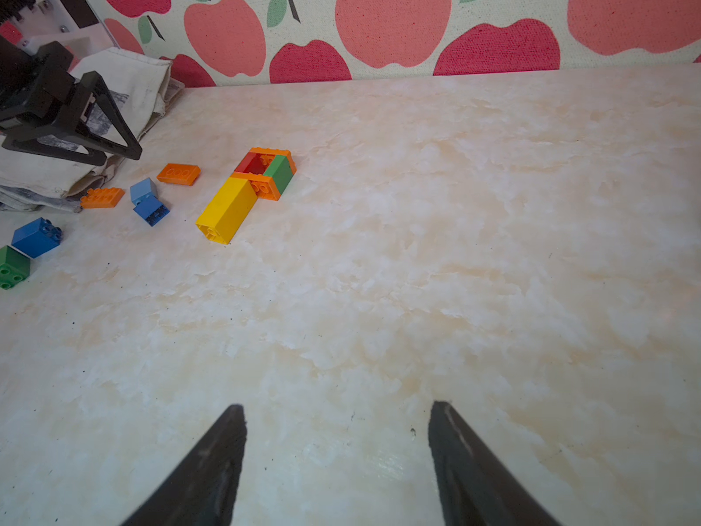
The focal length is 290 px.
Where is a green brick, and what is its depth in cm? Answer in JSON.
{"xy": [6, 265], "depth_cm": 39.1}
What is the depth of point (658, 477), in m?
0.18
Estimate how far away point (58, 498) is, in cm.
24.4
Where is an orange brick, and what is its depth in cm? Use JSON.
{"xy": [103, 198], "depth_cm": 46.8}
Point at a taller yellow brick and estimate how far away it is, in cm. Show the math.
Position in the image: (225, 212)
Edges: (213, 199), (243, 219)
Size in the image = sqrt((243 - 213)^2 + (219 - 199)^2) = 36 px
Physical size: about 4.3 cm
Depth = focal length * physical size / size in the image = 290 * 4.3 / 36 = 34.6 cm
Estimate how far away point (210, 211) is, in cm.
36.1
